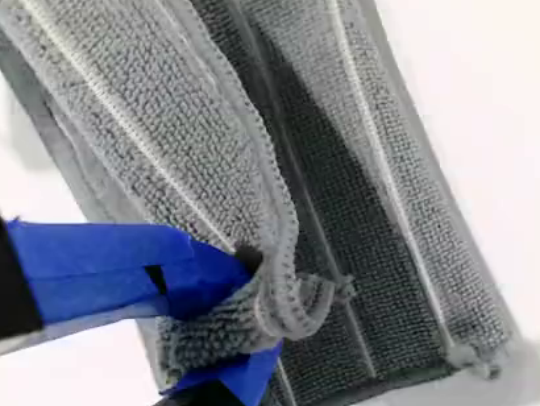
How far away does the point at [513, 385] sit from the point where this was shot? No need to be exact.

15 centimetres.

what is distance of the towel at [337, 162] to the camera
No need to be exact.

16 centimetres.

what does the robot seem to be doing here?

it's gripping a striped cloth by its edge and seems to be folding or unfolding it.

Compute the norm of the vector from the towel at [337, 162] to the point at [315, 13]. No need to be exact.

4 centimetres.

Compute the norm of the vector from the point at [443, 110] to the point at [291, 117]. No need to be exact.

4 centimetres.

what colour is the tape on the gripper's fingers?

bright blue

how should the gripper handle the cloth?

keep a firm pinch near the corner and move it slowly so the fabric doesn't slip or bunch up.

